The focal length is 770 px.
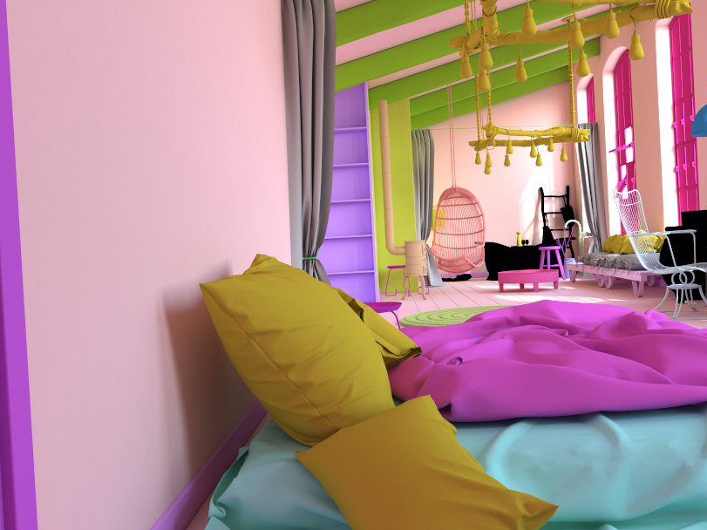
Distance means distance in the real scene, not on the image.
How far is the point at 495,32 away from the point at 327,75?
4.35 ft

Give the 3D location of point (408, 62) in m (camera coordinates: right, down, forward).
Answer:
(0.66, -2.43, 9.23)

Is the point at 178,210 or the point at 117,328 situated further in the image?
the point at 178,210

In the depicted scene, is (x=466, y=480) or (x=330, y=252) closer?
(x=466, y=480)

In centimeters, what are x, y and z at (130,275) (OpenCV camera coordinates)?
(-59, 3, 204)

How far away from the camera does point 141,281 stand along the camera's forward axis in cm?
213

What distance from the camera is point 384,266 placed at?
12310mm

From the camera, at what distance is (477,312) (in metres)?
8.07

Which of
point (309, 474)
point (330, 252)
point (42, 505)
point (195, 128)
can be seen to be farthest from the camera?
point (330, 252)

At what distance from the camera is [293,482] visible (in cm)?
228

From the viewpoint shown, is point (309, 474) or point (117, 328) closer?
point (117, 328)

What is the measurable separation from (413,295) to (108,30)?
9968 mm

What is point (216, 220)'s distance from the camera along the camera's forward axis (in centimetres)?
310

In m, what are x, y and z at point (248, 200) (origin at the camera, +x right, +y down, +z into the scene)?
(-0.52, -0.32, 3.84)

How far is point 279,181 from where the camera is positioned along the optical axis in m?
5.03

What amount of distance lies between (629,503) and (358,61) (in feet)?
25.4

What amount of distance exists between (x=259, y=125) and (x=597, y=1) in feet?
8.42

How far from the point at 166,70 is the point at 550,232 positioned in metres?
13.4

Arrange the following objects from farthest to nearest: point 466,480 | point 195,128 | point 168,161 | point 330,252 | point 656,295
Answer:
point 330,252, point 656,295, point 195,128, point 168,161, point 466,480

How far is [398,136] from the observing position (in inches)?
482

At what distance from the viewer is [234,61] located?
3.67 meters

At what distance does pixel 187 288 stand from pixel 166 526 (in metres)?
0.77

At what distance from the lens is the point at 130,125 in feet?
6.87
